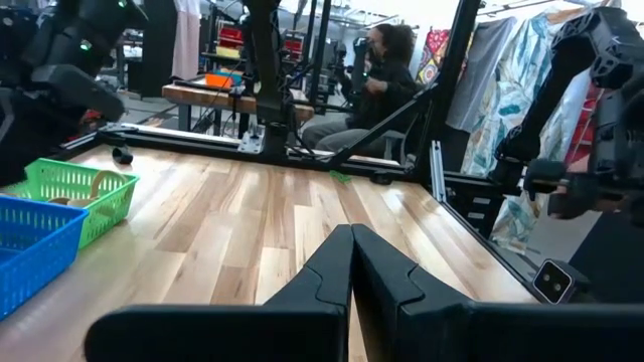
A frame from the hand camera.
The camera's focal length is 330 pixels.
Which of these two is further from the camera: the spot at pixel column 405, row 67, the spot at pixel column 449, row 301? spot at pixel column 405, row 67
Does the table at pixel column 236, row 211 fall at a range of less than 40 inches from the camera? yep
Between the spot at pixel column 319, row 336 and the spot at pixel column 460, row 138, which is nearer the lens? spot at pixel column 319, row 336
How far does the spot at pixel column 396, row 341 lie from the point of view of this shot? Use inches. Number only. 2.4
Find the distance between the spot at pixel column 85, row 180 and the camera. Use inches. Number only. 17.0
